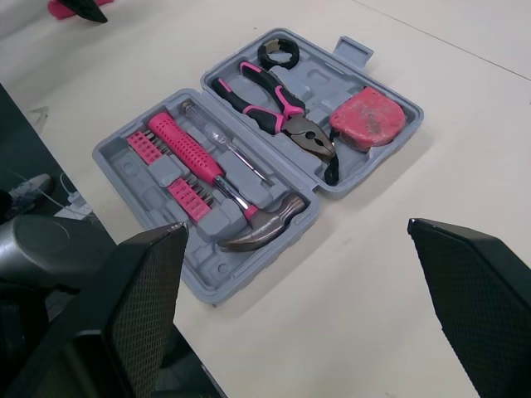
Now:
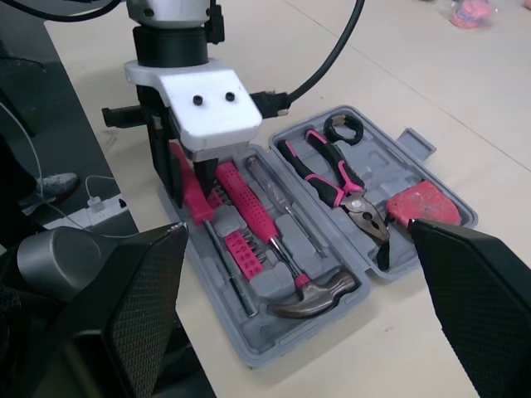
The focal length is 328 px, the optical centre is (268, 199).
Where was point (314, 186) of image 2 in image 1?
[253, 118]
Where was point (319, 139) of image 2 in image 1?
[253, 69]
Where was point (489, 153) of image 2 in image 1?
[435, 48]
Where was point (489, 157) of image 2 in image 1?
[435, 51]
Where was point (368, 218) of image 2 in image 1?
[311, 137]
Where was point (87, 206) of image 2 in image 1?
[69, 203]
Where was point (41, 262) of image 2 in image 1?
[6, 254]
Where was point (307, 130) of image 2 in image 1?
[240, 63]
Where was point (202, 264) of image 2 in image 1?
[148, 218]
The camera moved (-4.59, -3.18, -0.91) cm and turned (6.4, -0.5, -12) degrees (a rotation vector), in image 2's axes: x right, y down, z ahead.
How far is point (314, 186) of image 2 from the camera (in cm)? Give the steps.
Match in image 1: (253, 118)
Lens distortion: small
Corrected for the turn = (253, 118) rotated by (-6.4, 0.5, 12) degrees = (269, 155)
Parallax in x = 269 - 314 = -45 px
Pixels from centre = 269 - 268 = 1 px
Depth = (focal length × move right - pixels from centre × move ahead) / parallax = (328 × (-4.59) - 1 × (-0.91)) / (-45) = (-1505.52 - (-0.91)) / (-45) = -1504.61 / (-45) = 33.4 cm
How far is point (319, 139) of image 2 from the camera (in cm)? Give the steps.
Match in image 1: (253, 69)
Lens distortion: small
Corrected for the turn = (253, 69) rotated by (-6.4, 0.5, 12) degrees = (279, 110)
Parallax in x = 279 - 319 = -40 px
Pixels from centre = 279 - 268 = 11 px
Depth = (focal length × move right - pixels from centre × move ahead) / parallax = (328 × (-4.59) - 11 × (-0.91)) / (-40) = (-1505.52 - (-10.01)) / (-40) = -1495.51 / (-40) = 37.4 cm
